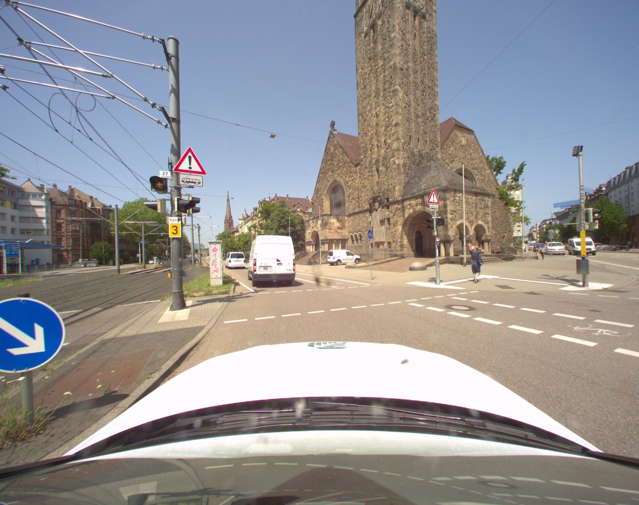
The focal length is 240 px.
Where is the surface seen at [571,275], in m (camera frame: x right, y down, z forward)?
(13.20, 1.26, 12.73)

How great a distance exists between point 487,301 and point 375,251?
2104cm

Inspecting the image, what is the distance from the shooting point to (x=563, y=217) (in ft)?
35.0

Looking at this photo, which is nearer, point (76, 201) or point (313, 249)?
point (313, 249)

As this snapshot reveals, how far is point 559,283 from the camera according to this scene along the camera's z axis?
1083 cm

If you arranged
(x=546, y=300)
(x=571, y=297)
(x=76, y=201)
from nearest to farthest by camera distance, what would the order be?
(x=546, y=300) < (x=571, y=297) < (x=76, y=201)

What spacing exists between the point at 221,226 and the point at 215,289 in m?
27.0

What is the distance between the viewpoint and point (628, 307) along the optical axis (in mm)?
6432

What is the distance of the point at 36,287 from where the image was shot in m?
14.1

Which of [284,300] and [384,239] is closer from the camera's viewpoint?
[284,300]

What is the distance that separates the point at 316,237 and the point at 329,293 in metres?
28.8

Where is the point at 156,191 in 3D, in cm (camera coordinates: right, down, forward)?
(-454, -160, 648)

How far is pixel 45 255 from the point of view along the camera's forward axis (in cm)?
5733

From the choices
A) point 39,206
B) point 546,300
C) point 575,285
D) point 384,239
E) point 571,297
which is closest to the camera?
point 546,300

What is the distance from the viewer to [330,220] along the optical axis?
33573 mm

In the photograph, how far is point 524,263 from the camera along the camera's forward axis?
20293 millimetres

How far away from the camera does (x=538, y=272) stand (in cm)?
1425

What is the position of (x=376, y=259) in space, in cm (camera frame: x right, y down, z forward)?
(624, 92, 2863)

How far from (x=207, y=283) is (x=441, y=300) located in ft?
34.3

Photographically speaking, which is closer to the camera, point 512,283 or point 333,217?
point 512,283

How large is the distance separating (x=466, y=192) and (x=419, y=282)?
14532mm

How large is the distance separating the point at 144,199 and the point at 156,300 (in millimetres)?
89555

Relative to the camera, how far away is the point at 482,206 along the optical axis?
916 inches
